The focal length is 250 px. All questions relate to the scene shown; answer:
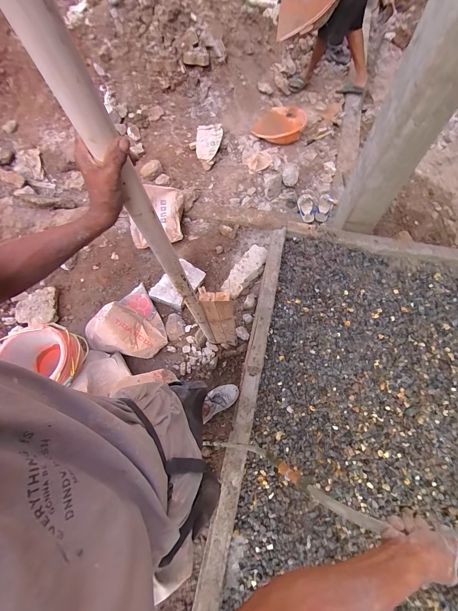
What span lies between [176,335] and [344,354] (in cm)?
84.8

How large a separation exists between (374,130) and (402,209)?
2.183 ft

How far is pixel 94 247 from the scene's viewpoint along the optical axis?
153.7cm

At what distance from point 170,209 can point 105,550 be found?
1.611m

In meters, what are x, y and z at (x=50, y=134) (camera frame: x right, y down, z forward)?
(-1.311, -1.248, 1.879)

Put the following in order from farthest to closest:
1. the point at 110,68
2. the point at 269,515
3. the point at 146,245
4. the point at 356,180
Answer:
the point at 110,68 → the point at 146,245 → the point at 356,180 → the point at 269,515

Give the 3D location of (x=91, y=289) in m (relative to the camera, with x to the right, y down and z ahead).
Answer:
(-0.784, -0.082, 1.425)

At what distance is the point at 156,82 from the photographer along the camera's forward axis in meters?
1.818

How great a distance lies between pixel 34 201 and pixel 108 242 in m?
0.558

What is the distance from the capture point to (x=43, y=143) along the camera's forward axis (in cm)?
190.6

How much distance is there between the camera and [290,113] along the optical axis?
1821mm

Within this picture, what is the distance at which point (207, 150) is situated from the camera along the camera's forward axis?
1755mm

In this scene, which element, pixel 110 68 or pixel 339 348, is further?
pixel 110 68

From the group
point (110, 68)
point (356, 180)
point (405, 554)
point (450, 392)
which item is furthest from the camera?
point (110, 68)

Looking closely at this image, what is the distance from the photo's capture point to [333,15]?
4.768ft

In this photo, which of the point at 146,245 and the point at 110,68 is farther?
the point at 110,68

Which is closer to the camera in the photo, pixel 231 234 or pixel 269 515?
pixel 269 515

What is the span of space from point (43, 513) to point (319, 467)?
109.2 centimetres

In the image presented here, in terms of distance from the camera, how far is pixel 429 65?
2.520ft

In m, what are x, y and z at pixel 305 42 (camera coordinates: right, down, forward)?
(0.598, -2.029, 1.979)

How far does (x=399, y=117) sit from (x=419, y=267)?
0.759 m

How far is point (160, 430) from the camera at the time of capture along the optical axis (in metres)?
0.435

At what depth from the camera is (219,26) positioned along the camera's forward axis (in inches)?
64.64
